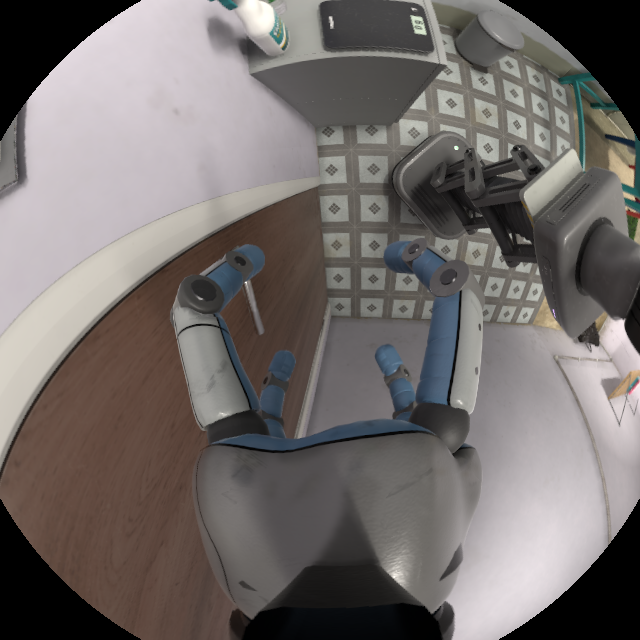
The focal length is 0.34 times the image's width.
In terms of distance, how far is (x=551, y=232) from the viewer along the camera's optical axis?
17.4 cm

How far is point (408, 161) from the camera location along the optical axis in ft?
2.392

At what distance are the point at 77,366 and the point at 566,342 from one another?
2.679 m

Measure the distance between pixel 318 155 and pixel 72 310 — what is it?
124.8 centimetres

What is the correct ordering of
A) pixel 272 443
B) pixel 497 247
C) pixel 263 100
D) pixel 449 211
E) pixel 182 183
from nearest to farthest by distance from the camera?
pixel 272 443 < pixel 182 183 < pixel 263 100 < pixel 449 211 < pixel 497 247

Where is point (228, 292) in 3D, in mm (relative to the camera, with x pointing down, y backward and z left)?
(-9, -71, 31)

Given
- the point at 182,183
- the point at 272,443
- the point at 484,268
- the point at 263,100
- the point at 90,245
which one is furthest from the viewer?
the point at 484,268

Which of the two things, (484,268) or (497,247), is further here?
(484,268)

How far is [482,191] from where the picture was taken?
13.74 inches

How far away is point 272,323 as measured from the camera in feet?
1.899

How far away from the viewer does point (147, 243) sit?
17.3 centimetres

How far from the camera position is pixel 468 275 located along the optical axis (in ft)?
0.170

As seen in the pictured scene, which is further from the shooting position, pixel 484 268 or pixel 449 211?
pixel 484 268

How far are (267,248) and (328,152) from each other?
851 mm

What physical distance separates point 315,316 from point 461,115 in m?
1.423

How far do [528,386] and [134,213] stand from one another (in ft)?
5.679

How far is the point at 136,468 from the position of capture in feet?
0.488

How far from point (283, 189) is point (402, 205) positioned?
2.654 ft

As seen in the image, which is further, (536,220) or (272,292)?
(272,292)

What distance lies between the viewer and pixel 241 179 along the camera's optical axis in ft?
1.096

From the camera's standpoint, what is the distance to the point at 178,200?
20.4cm

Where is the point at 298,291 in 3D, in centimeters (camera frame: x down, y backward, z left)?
(-10.6, -81.3, 8.0)

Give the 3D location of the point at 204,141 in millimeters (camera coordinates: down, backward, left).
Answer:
(-259, -214, 168)
